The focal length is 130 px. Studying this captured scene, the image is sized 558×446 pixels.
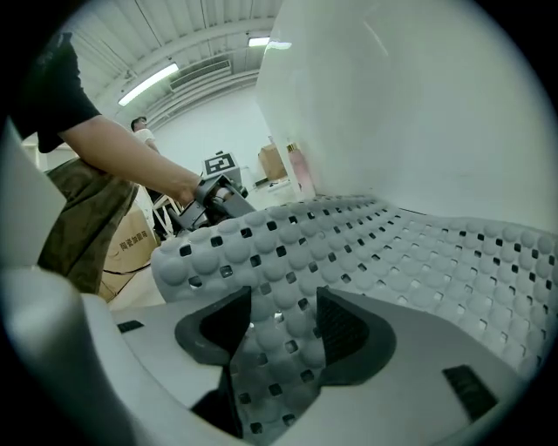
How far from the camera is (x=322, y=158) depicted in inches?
14.23

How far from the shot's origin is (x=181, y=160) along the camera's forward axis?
2.495 m

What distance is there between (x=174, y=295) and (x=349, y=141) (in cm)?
37.4

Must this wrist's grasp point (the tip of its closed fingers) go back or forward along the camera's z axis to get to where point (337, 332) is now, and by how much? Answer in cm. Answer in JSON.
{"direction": "back", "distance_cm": 4.8}

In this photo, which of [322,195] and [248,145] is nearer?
[322,195]

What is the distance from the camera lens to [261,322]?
0.302 ft

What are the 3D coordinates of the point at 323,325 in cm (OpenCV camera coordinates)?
(2.9, 7.0, 7.3)

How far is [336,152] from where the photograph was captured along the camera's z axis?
296 millimetres

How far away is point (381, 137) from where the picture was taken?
0.568ft

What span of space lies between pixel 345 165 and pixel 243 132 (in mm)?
3264

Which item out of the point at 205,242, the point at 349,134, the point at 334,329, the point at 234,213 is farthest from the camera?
the point at 349,134

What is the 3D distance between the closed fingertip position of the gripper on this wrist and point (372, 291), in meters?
0.102

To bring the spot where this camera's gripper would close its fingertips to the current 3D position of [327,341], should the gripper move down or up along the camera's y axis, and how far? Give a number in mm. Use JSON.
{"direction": "down", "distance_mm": 26}

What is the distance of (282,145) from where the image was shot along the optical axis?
56.6 cm

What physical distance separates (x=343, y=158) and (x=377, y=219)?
0.184 m

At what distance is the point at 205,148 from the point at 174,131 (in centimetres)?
96.0

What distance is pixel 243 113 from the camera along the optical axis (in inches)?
100.28

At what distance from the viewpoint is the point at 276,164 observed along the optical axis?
253.9cm

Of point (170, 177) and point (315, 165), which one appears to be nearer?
point (170, 177)

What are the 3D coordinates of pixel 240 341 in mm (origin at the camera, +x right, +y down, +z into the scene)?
(-29, 84, 73)

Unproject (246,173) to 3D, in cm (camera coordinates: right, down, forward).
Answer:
(-78.6, -110.7, 281.2)

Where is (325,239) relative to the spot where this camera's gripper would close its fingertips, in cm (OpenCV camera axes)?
(5.3, -3.6, 2.4)

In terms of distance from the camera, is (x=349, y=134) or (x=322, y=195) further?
(x=322, y=195)

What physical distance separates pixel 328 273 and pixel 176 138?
392.5 cm

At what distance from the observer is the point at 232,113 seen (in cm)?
248.7

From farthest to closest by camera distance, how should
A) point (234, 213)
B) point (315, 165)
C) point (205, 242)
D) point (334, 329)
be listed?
point (315, 165), point (234, 213), point (205, 242), point (334, 329)

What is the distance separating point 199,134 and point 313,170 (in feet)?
11.215
